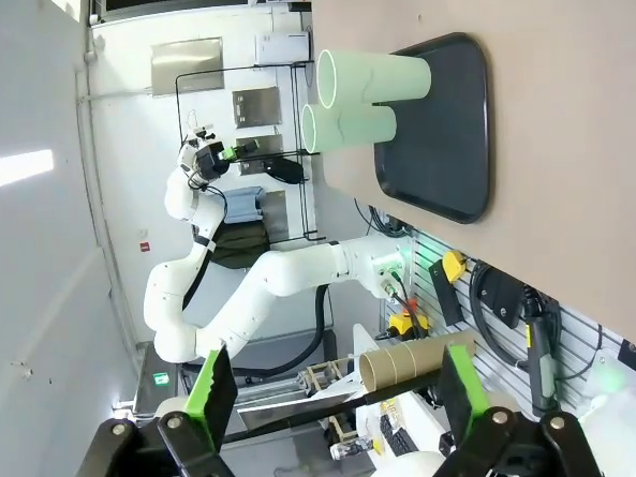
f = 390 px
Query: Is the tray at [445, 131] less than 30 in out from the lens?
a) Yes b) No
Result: a) Yes
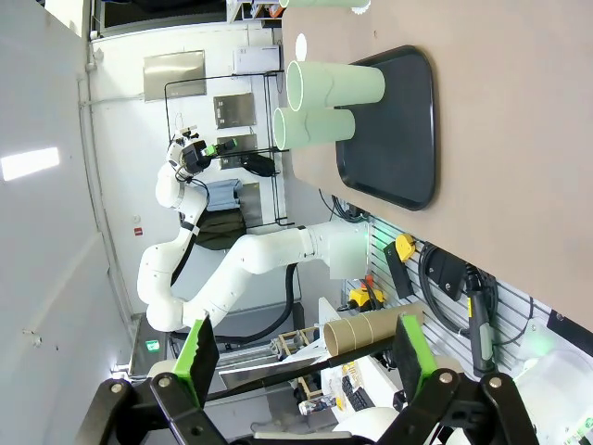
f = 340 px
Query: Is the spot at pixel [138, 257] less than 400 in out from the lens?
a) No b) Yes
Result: b) Yes
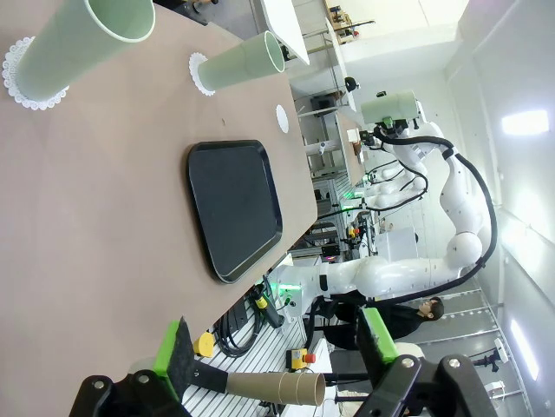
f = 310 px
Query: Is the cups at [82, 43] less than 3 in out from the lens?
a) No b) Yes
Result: a) No
